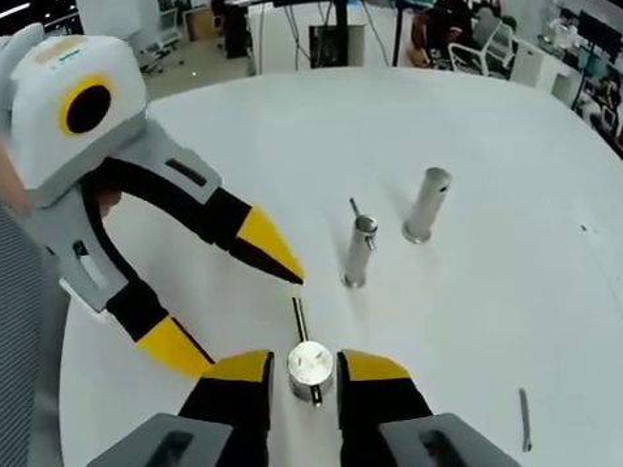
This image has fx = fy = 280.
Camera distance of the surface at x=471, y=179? The z-distance from the camera to the surface at x=471, y=179 is 27.6 cm.
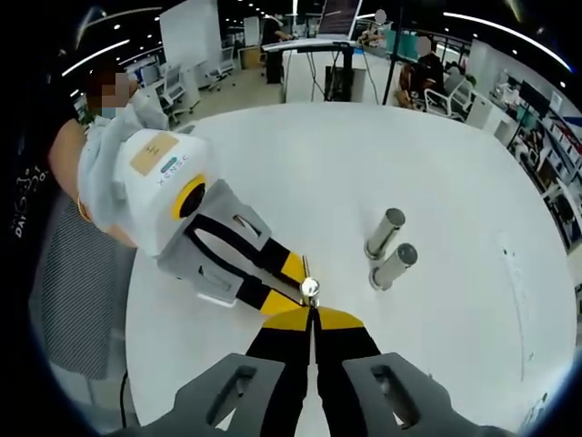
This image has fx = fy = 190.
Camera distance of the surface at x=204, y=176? The z-distance from the camera to the surface at x=204, y=176 is 8.6 cm.
